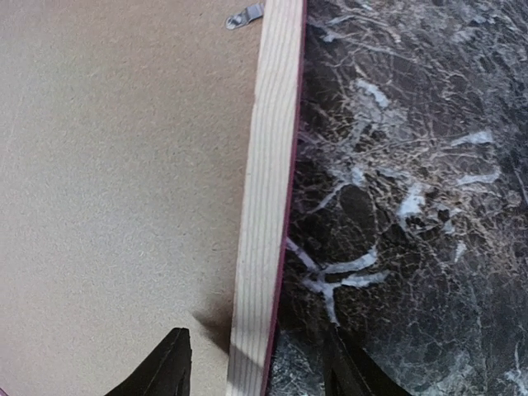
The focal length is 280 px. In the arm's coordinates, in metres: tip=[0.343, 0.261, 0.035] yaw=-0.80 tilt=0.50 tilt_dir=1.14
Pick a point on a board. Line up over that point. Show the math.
Board: at (279, 69)
Going straight down, the gripper lands at: (261, 332)
Offset right in the image ~ 0.008 m
Offset up in the image ~ 0.101 m
Image right, in the arm's axes = (cos(yaw), sin(yaw)) = (cos(-0.80), sin(-0.80)) = (0.697, -0.717)
Image up, in the arm's axes = (-sin(yaw), cos(yaw)) = (0.717, 0.697)
Move = offset right * image right + offset up * image up = 0.008 * (0.697, -0.717) + 0.101 * (0.717, 0.697) = (0.078, 0.065) m
New position = tip + move = (0.343, 0.261) + (0.078, 0.065) = (0.421, 0.326) m
Length of the move = sqrt(0.078**2 + 0.065**2) = 0.102 m
Already lined up (within 0.02 m)? 0.102 >= 0.02, so no
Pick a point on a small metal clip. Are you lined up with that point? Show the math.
Small metal clip: at (253, 11)
Going straight down, the gripper lands at: (261, 332)
Offset right in the image ~ -0.003 m
Offset up in the image ~ 0.134 m
Image right, in the arm's axes = (cos(yaw), sin(yaw)) = (cos(-0.80), sin(-0.80)) = (0.697, -0.717)
Image up, in the arm's axes = (-sin(yaw), cos(yaw)) = (0.717, 0.697)
Move = offset right * image right + offset up * image up = -0.003 * (0.697, -0.717) + 0.134 * (0.717, 0.697) = (0.094, 0.096) m
New position = tip + move = (0.343, 0.261) + (0.094, 0.096) = (0.437, 0.357) m
Length of the move = sqrt(0.094**2 + 0.096**2) = 0.134 m
Lined up (within 0.02 m)? 0.134 >= 0.02, so no
